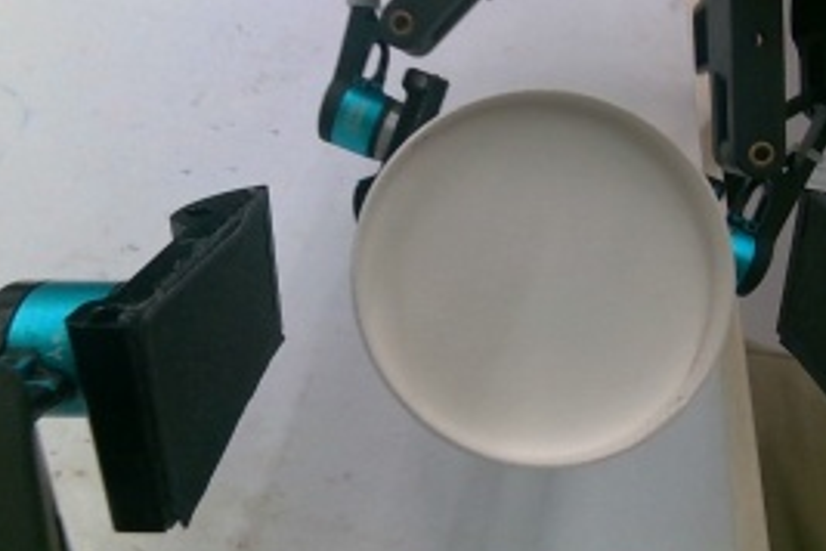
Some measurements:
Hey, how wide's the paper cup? About 5.0 cm, judging by the image.
